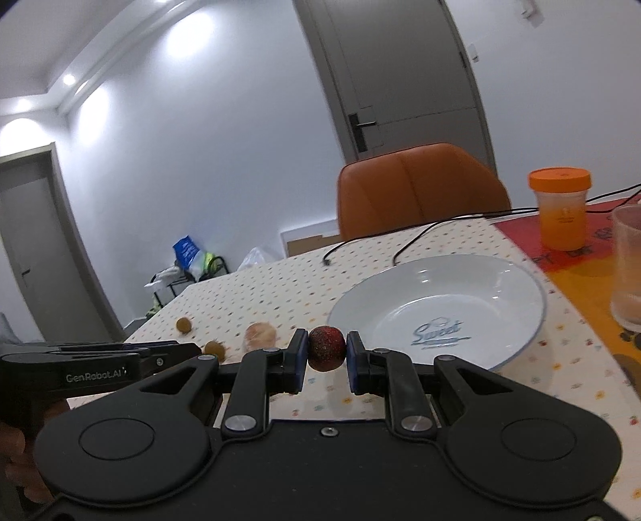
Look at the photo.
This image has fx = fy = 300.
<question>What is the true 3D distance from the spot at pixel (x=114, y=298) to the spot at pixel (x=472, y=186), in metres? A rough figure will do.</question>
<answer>2.98 m</answer>
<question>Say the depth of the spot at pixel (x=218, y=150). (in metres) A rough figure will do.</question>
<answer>1.81 m</answer>
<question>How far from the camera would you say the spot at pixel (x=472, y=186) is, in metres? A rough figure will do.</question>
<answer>0.71 m</answer>
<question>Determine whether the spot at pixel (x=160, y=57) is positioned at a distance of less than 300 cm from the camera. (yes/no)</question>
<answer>yes</answer>
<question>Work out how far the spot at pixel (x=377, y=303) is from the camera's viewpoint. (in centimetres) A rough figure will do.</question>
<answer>33 cm</answer>
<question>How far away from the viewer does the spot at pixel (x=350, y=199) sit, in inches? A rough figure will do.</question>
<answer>27 in</answer>
